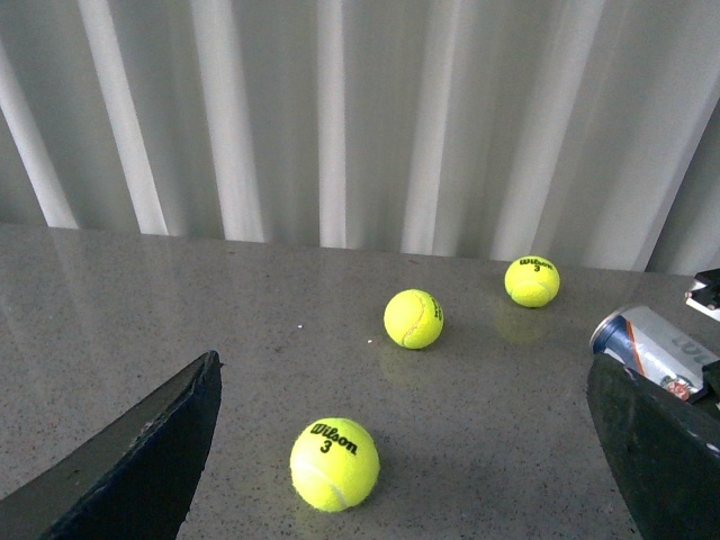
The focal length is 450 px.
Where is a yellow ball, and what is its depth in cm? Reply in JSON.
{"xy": [531, 276], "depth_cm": 58.1}
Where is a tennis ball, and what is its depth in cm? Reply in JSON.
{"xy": [333, 458], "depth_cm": 32.7}
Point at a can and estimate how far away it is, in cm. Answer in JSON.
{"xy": [633, 334], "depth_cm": 37.5}
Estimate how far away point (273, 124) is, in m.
0.636
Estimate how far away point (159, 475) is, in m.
0.075
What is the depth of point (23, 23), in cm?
58.1
